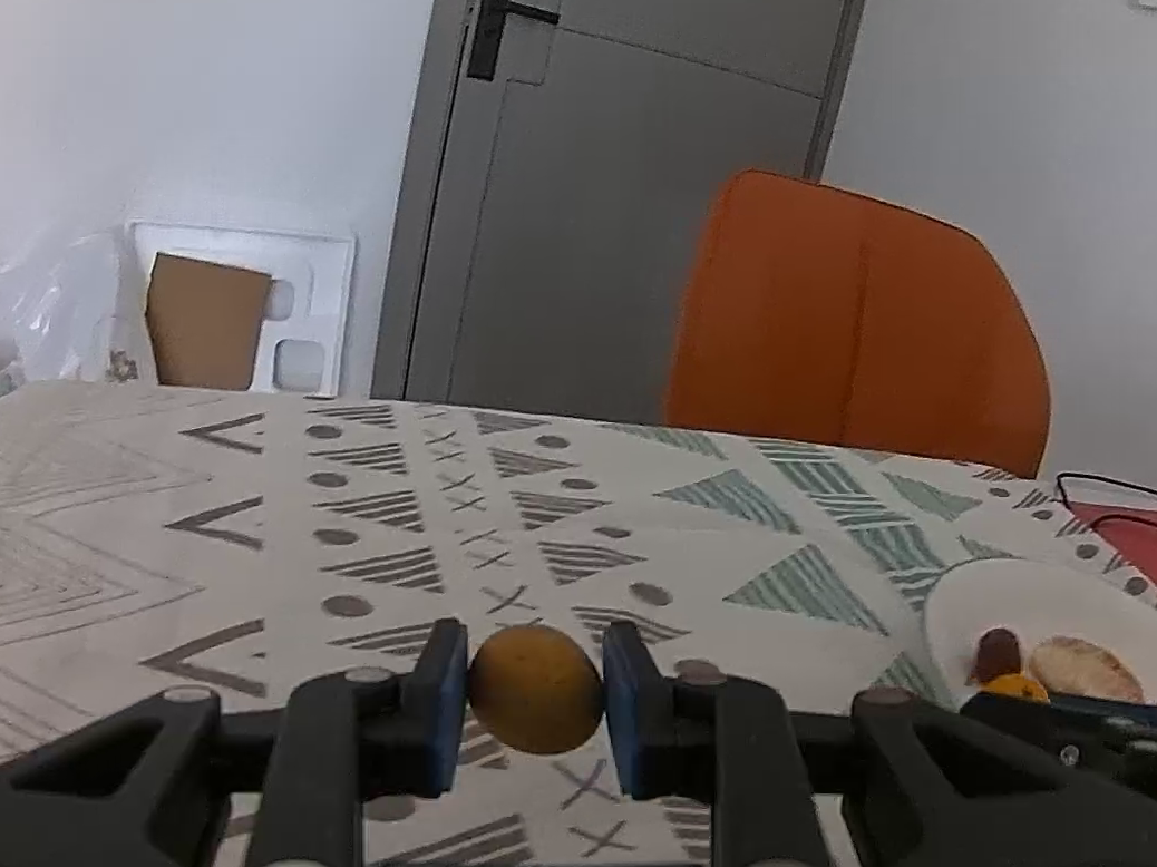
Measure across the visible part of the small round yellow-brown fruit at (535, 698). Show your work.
Physical size: about 2.1 cm
Edge pixels: (535, 624), (535, 753)
Size in the image = 753 - 624 = 129 px
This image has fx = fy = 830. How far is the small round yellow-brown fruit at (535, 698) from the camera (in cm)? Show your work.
Distance from the camera = focal length * physical size / size in the image = 830 * 2.1 / 129 = 13.5 cm
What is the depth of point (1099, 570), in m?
0.437
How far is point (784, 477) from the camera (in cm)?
47.9
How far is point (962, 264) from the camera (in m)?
0.817
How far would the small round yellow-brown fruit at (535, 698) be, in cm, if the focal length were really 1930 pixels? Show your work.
Distance from the camera = focal length * physical size / size in the image = 1930 * 2.1 / 129 = 31.4 cm
